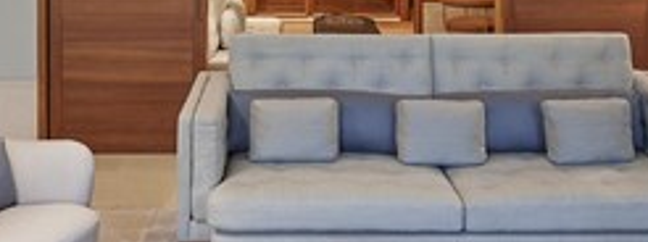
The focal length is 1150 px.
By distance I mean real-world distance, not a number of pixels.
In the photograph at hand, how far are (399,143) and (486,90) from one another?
56 cm

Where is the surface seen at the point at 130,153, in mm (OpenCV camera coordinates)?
(-1180, 202, 6920)

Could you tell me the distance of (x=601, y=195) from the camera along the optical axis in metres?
4.32

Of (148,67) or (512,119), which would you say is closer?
(512,119)

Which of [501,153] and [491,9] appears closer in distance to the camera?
[501,153]

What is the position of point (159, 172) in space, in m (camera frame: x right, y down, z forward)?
(-0.93, 0.29, 6.43)

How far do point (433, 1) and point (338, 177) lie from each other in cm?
698

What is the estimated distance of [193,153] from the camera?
431 cm

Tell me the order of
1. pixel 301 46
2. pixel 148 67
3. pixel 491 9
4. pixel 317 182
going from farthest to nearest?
pixel 491 9
pixel 148 67
pixel 301 46
pixel 317 182

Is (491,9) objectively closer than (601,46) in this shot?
No

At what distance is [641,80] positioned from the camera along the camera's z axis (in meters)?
5.21

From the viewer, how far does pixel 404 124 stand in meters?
4.80

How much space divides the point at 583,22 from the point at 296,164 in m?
2.98

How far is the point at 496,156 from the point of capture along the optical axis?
493cm

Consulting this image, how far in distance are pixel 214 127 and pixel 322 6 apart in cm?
847

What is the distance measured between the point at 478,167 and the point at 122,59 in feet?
9.40

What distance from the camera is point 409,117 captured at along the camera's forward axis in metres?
4.79

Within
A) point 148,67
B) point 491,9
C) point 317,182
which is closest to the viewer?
point 317,182

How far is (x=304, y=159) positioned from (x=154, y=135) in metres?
2.42

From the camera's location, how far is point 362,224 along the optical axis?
13.8ft

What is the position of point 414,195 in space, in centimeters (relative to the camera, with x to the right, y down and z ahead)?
(33, 27, 426)

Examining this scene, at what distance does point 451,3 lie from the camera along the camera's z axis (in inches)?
407

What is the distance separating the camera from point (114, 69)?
270 inches
